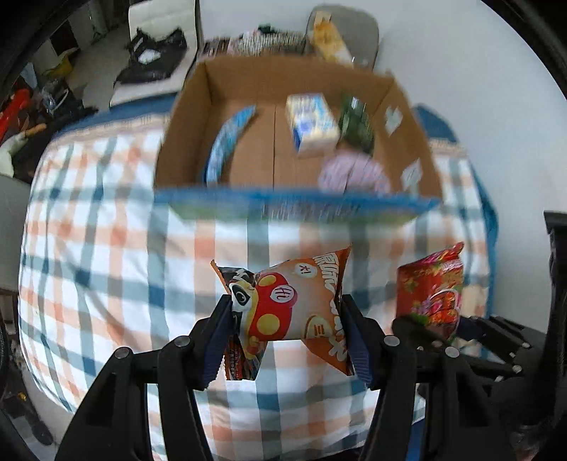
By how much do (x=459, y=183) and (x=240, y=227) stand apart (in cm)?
47.2

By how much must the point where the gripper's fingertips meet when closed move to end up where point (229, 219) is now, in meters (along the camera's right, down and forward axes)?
(-0.076, -0.063, 0.155)

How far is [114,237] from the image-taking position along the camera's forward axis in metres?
0.256

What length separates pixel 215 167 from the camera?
0.295 meters

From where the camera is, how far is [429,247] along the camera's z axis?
34.1 centimetres

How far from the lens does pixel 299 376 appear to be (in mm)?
270

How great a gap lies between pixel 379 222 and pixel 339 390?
271mm

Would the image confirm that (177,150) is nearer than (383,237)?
Yes

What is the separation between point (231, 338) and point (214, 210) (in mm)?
182

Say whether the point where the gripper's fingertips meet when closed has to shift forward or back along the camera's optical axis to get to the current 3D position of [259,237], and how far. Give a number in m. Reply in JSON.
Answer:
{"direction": "forward", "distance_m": 0.166}

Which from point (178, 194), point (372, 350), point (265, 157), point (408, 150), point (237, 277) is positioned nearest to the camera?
point (372, 350)

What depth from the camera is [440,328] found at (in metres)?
0.137

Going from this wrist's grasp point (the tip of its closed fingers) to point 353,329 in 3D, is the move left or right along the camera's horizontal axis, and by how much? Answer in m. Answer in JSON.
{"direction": "right", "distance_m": 0.030}

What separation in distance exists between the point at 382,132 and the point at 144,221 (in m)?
0.419

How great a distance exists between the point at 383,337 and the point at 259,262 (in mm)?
228

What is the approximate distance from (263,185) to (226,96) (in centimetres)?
21.1

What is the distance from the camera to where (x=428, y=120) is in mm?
390

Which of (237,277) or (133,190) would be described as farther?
(133,190)

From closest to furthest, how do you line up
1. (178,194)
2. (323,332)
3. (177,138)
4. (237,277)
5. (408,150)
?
(323,332) < (237,277) < (178,194) < (177,138) < (408,150)

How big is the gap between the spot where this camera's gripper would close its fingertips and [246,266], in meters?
0.165

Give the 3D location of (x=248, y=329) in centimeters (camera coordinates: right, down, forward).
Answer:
(-1.9, 4.4, 10.1)

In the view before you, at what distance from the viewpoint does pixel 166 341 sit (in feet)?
0.805

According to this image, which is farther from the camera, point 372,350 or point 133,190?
point 133,190

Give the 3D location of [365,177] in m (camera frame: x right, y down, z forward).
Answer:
(0.116, -0.093, 0.297)

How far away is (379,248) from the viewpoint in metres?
0.323

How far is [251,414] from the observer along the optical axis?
0.241 metres

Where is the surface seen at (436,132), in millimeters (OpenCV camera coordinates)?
(358, -259, 382)
